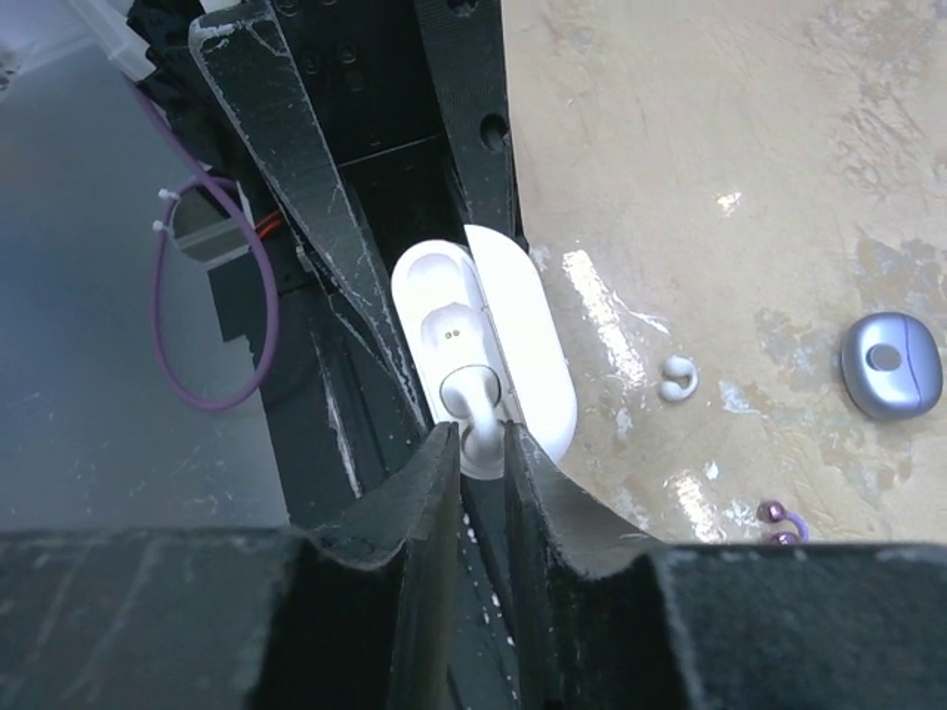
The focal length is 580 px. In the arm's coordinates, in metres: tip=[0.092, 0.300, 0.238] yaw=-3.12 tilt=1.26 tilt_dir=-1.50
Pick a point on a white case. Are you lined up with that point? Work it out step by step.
White case: at (521, 335)
Where the gripper would land if it went straight down: (483, 438)
Error right in the image ~ 0.012 m
Error up in the image ~ 0.020 m
Image right, in the arm's axes = (cos(yaw), sin(yaw)) = (cos(-3.12), sin(-3.12)) = (-1.000, -0.022)
Image up, in the arm's axes = (-sin(yaw), cos(yaw)) = (0.022, -1.000)
Move = error right * image right + error up * image up = 0.012 * (-1.000, -0.022) + 0.020 * (0.022, -1.000) = (-0.012, -0.020) m
Target = tip + move = (0.092, 0.300) + (-0.012, -0.020) = (0.080, 0.280) m
Distance to move = sqrt((-0.012)**2 + (-0.020)**2) = 0.023 m
Lined up (within 0.02 m)? 0.023 >= 0.02, so no
